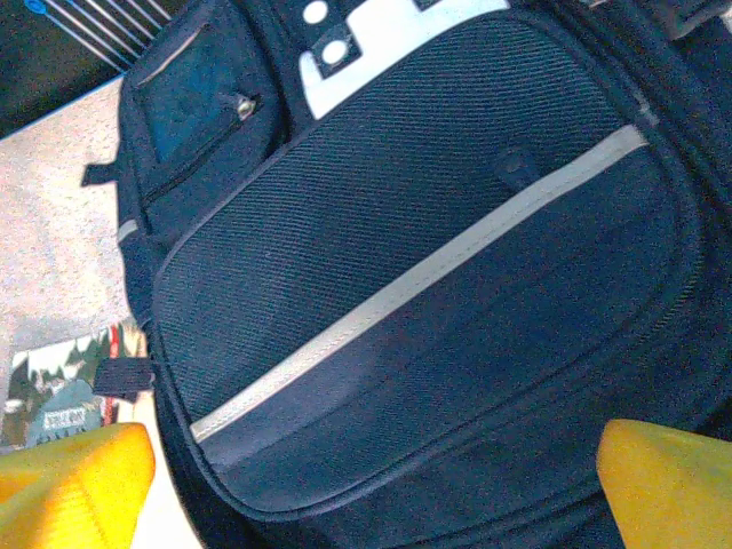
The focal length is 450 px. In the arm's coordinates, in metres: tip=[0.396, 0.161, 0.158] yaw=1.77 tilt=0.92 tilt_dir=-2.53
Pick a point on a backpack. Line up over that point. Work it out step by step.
Backpack: pixel (426, 245)
Where the gripper would land: (469, 444)
Error right in the image ≈ -0.008 m
Error up in the image ≈ 0.071 m
Image right, in the arm's axes = (cos(yaw), sin(yaw)) = (cos(1.77), sin(1.77)) = (-0.198, 0.980)
Image up, in the arm's axes = (-sin(yaw), cos(yaw)) = (-0.980, -0.198)
Move = error right × image right + error up × image up = -0.008 × (-0.198, 0.980) + 0.071 × (-0.980, -0.198) = (-0.068, -0.022) m
Target = tip + move = (0.396, 0.161) + (-0.068, -0.022) = (0.328, 0.139) m
Length of the move = √((-0.068)² + (-0.022)²) = 0.071 m
Lined up to begin with (within 0.02 m)? 0.071 ≥ 0.02, so no
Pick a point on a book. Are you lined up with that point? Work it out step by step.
Book: pixel (52, 405)
Where the gripper would land: (469, 444)
Error right in the image ≈ -0.399 m
Error up in the image ≈ 0.035 m
Image right, in the arm's axes = (cos(yaw), sin(yaw)) = (cos(1.77), sin(1.77)) = (-0.198, 0.980)
Image up, in the arm's axes = (-sin(yaw), cos(yaw)) = (-0.980, -0.198)
Move = error right × image right + error up × image up = -0.399 × (-0.198, 0.980) + 0.035 × (-0.980, -0.198) = (0.045, -0.398) m
Target = tip + move = (0.396, 0.161) + (0.045, -0.398) = (0.441, -0.237) m
Length of the move = √(0.045² + (-0.398)²) = 0.401 m
Lined up (within 0.02 m)? 0.401 ≥ 0.02, so no
